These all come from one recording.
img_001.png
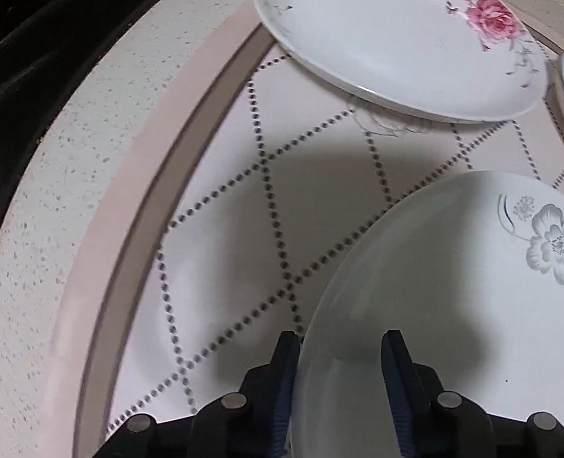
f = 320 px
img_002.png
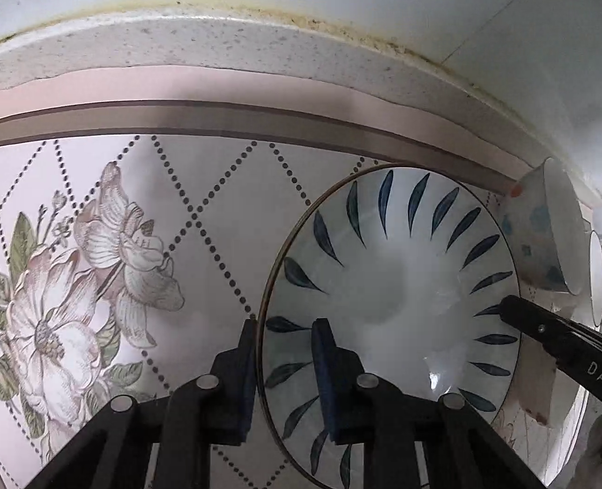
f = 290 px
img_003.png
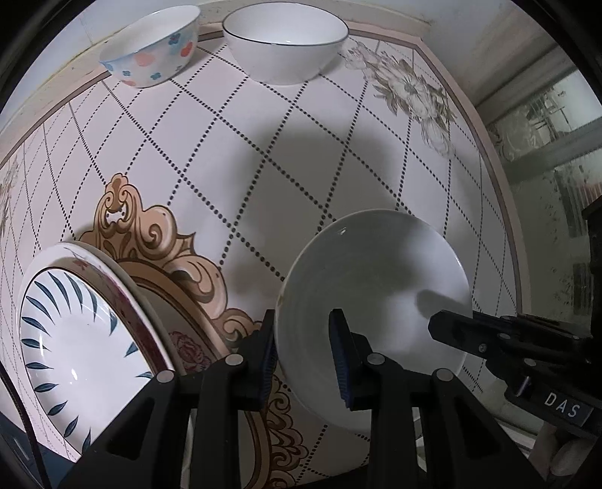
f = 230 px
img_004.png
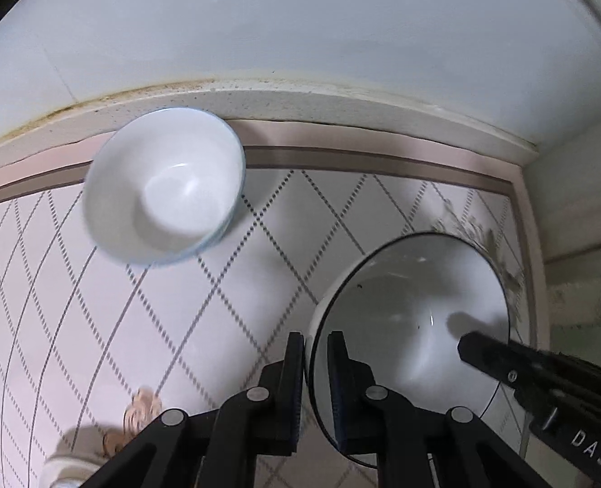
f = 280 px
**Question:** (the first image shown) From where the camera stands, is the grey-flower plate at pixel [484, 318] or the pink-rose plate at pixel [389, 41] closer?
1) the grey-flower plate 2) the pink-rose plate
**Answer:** 1)

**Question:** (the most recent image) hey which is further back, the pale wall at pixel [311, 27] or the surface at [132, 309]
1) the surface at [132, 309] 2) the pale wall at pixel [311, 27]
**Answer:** 1)

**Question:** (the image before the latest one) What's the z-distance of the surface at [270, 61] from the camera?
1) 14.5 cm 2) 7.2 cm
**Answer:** 1)

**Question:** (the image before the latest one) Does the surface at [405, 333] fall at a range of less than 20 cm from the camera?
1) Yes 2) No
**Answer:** 1)

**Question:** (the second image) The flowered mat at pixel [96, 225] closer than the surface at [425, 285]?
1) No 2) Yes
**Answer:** 2)

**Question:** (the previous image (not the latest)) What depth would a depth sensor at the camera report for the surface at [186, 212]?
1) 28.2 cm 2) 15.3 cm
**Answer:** 2)

